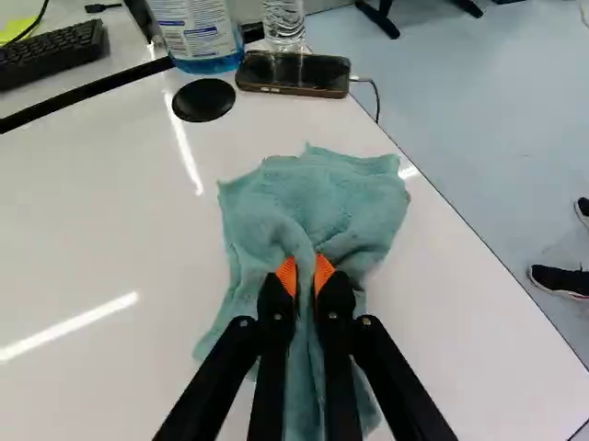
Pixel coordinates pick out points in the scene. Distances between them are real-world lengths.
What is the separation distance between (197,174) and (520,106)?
2.10 metres

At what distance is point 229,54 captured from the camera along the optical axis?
1.030 feet

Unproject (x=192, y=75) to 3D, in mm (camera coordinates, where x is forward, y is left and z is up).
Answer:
(333, 169, 235)

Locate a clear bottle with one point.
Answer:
(282, 21)

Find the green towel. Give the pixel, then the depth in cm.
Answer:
[318,206], 17.0 cm

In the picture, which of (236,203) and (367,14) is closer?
(236,203)

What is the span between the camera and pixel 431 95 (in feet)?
4.78

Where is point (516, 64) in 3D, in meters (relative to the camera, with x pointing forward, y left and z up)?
(1.592, -1.622, 1.248)

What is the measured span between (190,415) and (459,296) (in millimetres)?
225

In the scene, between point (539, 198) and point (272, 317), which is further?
point (539, 198)

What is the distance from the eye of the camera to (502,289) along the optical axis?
0.20 metres

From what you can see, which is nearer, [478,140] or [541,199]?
[541,199]

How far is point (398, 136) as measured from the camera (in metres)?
1.32

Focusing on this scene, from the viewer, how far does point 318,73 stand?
1.034 feet

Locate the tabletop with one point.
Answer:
(82,221)

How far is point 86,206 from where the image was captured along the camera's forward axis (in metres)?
0.24

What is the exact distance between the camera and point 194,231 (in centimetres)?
23.3

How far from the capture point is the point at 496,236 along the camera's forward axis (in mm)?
1067

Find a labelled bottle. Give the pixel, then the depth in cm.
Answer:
(193,28), 27.7 cm

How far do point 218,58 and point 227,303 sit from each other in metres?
0.34
